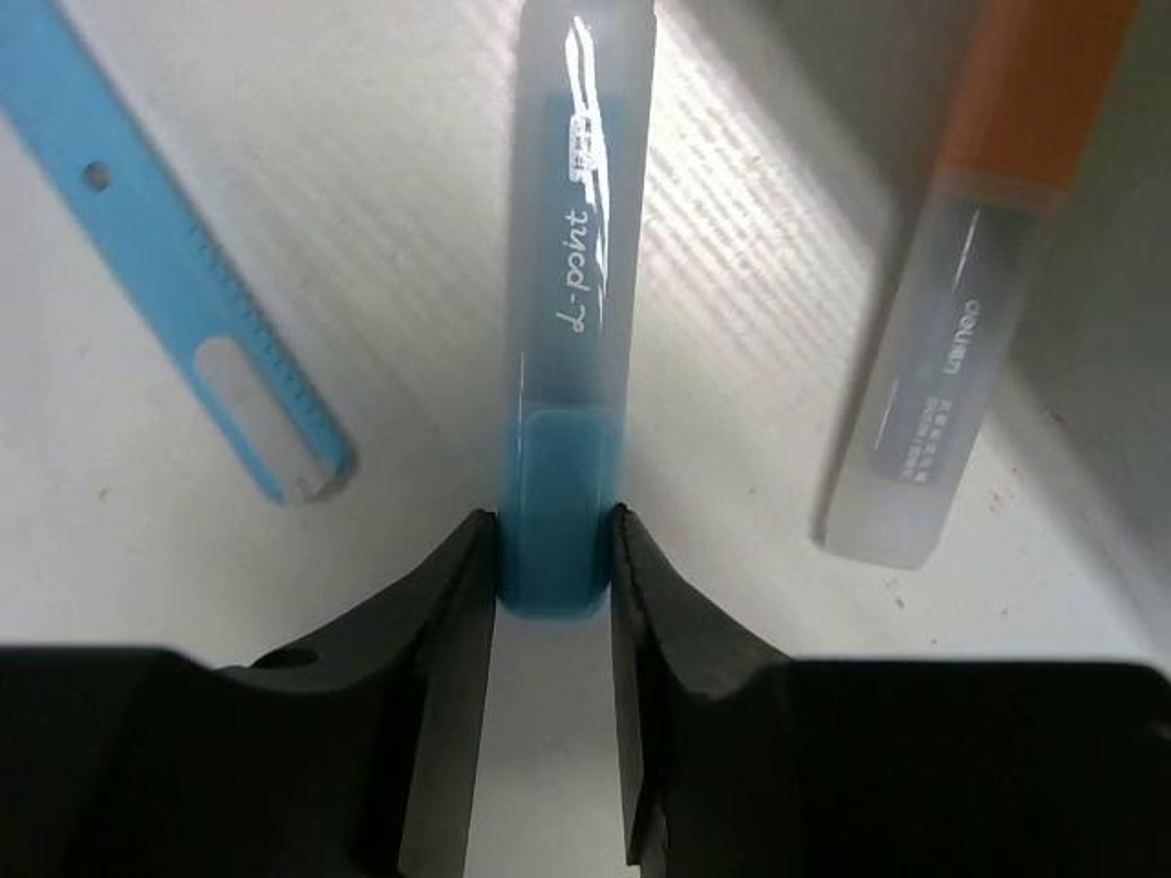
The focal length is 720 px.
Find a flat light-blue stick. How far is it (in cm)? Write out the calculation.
Pixel: (174, 275)
Edge pixels: (117, 279), (203, 220)
Size in the image = √((203 − 117)² + (279 − 220)²) = 104 px
Actual size ≈ 1.9 cm
Depth = focal length × actual size ÷ size in the image = 720 × 1.9 ÷ 104 = 13.2 cm
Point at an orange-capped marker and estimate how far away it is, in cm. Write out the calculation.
Pixel: (972, 275)
Edge pixels: (912, 249), (1022, 290)
Size in the image = √((1022 − 912)² + (290 − 249)²) = 117 px
Actual size ≈ 2.1 cm
Depth = focal length × actual size ÷ size in the image = 720 × 2.1 ÷ 117 = 12.9 cm
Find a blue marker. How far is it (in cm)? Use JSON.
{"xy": [569, 275], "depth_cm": 13.1}
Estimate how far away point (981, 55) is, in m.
0.124
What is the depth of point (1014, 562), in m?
0.161
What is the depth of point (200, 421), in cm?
14.5
